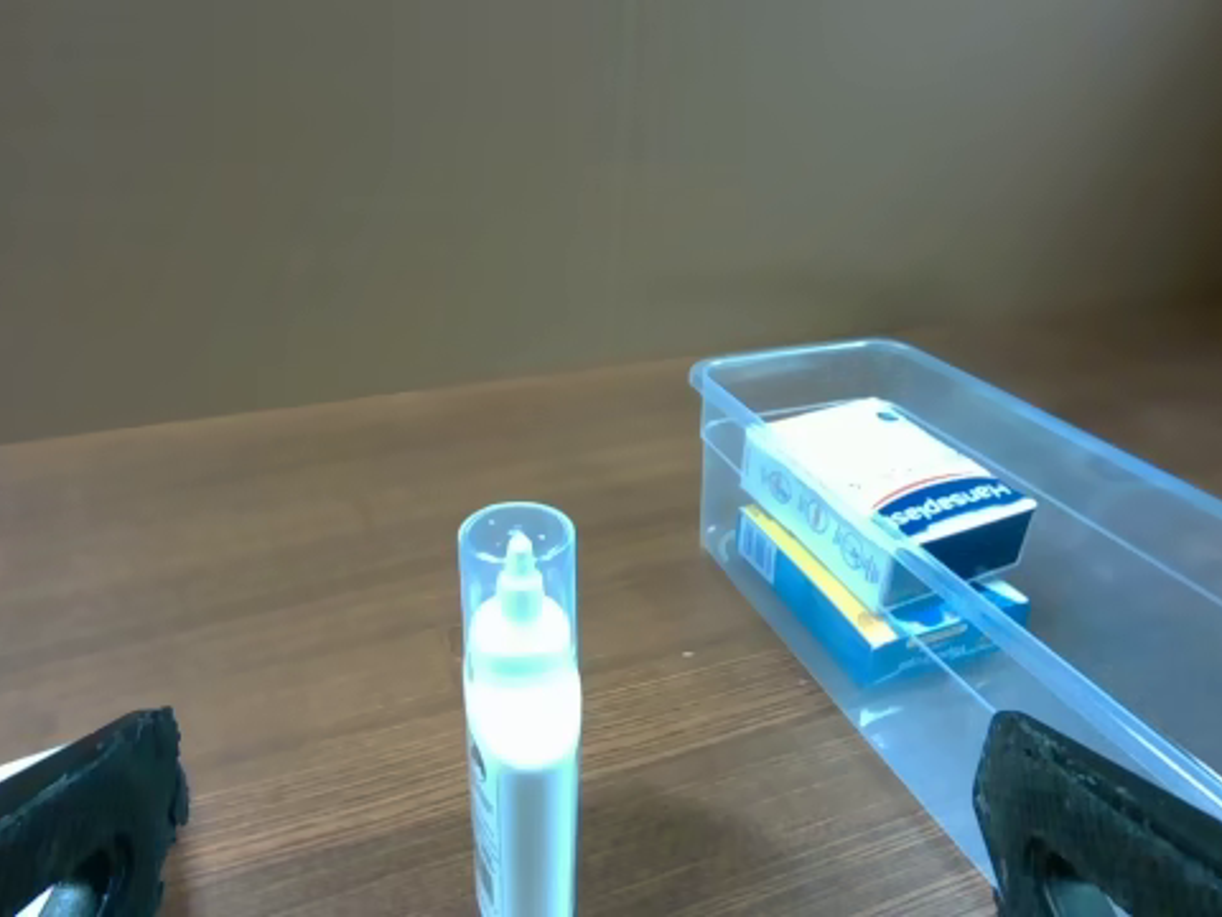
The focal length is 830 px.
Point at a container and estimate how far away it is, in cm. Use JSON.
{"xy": [1202, 653], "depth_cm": 31.4}
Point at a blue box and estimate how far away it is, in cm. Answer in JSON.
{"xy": [874, 650], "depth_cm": 30.8}
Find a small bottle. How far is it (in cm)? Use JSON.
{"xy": [507, 648], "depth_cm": 17.6}
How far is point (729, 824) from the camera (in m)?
0.295
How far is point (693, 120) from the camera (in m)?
0.602
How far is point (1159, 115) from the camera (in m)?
0.751
